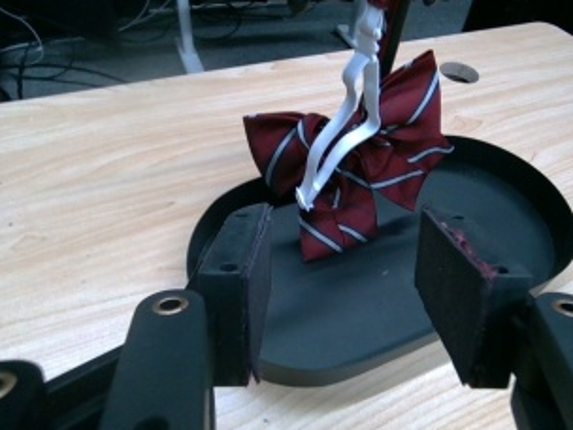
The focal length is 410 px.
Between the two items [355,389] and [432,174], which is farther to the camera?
[432,174]

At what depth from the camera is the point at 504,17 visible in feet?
4.36

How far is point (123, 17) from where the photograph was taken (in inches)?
70.12

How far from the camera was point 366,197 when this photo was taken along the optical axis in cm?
30.0

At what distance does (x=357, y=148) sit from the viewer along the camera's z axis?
27.0 cm

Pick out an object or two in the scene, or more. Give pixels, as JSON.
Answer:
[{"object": "hanging striped bow tie", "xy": [359, 166]}]

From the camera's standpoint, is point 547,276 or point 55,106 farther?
point 55,106

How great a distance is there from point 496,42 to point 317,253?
1.520 feet

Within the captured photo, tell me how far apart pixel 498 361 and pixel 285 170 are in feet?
0.68

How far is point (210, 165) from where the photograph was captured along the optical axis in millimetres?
358

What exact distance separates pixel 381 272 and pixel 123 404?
25.9 cm

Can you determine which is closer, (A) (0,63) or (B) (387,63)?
(B) (387,63)

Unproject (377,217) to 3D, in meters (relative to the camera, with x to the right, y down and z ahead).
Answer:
(0.074, 0.002, 0.326)

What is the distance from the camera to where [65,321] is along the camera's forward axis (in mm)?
259

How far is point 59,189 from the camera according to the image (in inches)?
12.93

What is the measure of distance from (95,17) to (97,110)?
1.23 meters

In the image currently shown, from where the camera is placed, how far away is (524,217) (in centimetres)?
33.9

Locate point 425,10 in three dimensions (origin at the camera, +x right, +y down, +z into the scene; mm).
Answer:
(762, -1123, 2203)
